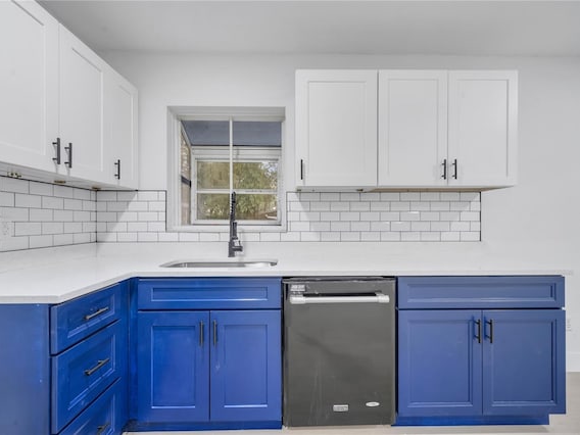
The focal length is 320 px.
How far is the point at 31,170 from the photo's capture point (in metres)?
1.40

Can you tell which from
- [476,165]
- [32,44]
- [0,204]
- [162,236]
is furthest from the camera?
[162,236]

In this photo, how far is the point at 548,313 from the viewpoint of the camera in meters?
1.67

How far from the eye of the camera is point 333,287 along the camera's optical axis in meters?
1.66

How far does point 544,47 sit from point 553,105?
429 mm

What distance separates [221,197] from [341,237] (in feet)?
3.28

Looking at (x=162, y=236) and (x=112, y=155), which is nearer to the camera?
(x=112, y=155)

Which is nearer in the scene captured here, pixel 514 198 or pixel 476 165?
pixel 476 165

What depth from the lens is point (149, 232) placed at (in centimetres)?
231

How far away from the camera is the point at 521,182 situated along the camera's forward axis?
237 cm

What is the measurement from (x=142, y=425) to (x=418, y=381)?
4.96 feet

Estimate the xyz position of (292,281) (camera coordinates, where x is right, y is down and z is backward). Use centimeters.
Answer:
(1, 34, -167)

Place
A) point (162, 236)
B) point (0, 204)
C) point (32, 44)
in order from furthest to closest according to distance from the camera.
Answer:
point (162, 236) > point (0, 204) > point (32, 44)

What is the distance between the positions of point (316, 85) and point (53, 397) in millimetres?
1947

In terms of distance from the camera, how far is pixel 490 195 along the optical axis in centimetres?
236

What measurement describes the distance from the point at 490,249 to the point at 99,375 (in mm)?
2572

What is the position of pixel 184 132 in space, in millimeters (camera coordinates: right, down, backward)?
(-844, -682, -2534)

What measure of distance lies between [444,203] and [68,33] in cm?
250

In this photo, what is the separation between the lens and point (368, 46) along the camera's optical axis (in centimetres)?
223

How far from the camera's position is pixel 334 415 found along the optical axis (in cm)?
166

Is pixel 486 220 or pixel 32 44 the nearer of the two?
pixel 32 44

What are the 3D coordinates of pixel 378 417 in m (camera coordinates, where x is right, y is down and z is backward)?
(0.47, 1.06, -1.67)

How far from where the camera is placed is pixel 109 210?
7.57ft
